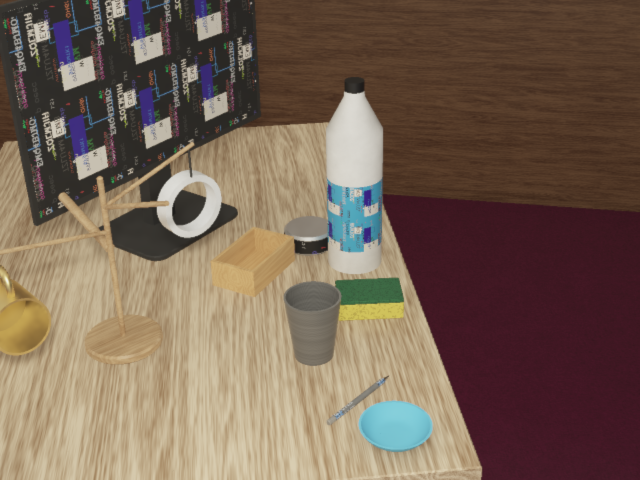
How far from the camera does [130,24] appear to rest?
1438 mm

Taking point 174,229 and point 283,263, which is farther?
point 283,263

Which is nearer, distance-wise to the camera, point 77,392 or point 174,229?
point 77,392

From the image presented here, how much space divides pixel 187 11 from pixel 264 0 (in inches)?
81.62

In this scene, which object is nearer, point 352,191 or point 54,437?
point 54,437

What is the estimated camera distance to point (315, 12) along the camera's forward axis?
3.517 meters

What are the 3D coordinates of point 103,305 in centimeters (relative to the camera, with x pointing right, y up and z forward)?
(-33.4, -10.1, 141.9)

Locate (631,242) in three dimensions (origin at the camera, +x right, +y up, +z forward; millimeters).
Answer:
(1162, -9, 3433)

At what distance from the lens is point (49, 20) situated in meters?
1.311

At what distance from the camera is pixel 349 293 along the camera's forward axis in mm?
1371

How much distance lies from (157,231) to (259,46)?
215.8 centimetres

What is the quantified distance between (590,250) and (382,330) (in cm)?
223.6

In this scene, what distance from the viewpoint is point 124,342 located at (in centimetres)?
130.7

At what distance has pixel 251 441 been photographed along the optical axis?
114.1 cm

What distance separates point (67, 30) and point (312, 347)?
583mm

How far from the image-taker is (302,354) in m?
1.266

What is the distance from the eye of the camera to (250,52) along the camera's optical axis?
169.4 centimetres
